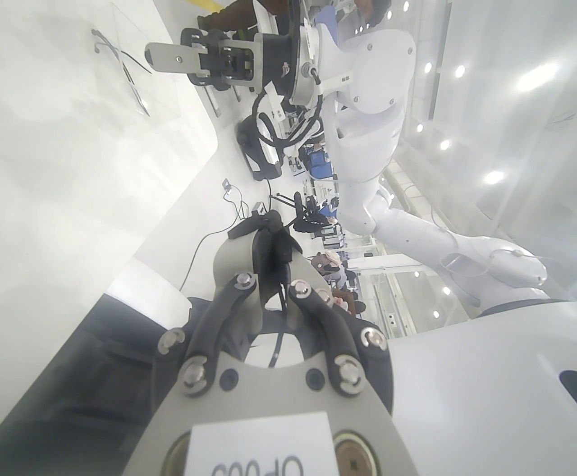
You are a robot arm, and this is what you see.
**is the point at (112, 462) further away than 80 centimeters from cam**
No.

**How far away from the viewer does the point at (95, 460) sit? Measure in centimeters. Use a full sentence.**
From the lens, the point at (95, 460) is about 43 centimeters away.

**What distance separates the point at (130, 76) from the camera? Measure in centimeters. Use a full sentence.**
In this image, the depth of the point at (130, 76) is roughly 30 centimeters.

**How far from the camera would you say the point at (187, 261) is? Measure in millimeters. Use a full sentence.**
The point at (187, 261) is at a depth of 1295 millimeters.

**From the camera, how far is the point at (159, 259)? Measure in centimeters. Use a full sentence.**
The camera sees the point at (159, 259) at a depth of 111 centimeters.

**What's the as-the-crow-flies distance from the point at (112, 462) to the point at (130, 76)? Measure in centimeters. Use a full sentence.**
As the crow flies, the point at (112, 462) to the point at (130, 76) is 77 centimeters.

